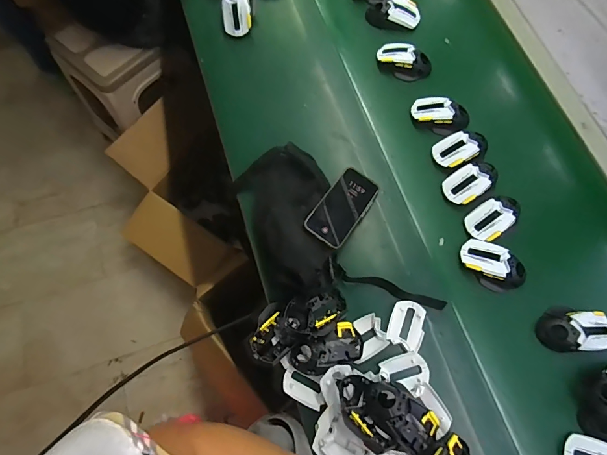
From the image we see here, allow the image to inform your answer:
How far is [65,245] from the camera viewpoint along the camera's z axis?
1.398 m

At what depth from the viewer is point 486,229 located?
0.659 meters

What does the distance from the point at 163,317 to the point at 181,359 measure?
163mm

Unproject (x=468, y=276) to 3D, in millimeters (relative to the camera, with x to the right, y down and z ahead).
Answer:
(289, 86, 644)

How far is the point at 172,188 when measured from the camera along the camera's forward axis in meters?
1.385

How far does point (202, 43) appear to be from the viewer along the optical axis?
0.825 m

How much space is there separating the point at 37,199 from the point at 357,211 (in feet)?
4.514

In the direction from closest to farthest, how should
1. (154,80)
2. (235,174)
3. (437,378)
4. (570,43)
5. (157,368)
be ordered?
(437,378) → (235,174) → (570,43) → (154,80) → (157,368)

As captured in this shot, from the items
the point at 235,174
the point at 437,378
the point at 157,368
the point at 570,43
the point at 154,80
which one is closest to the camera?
the point at 437,378

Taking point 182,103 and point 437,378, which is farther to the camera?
point 182,103

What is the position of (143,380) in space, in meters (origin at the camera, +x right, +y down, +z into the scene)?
(-0.549, 0.526, 1.294)

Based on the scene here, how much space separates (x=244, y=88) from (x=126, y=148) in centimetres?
60.7

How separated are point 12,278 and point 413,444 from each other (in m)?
1.427

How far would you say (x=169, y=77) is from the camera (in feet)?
3.942

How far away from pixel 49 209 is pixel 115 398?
2.470ft

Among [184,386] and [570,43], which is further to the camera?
[184,386]

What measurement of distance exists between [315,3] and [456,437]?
0.904 metres

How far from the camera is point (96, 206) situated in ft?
4.807

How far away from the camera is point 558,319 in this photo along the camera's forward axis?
0.612 meters

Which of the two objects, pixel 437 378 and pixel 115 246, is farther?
pixel 115 246

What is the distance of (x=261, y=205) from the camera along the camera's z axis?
66.8 cm

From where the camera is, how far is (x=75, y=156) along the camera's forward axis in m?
1.528

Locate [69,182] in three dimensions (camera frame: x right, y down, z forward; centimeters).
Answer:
(-91.8, -17.6, 148.9)
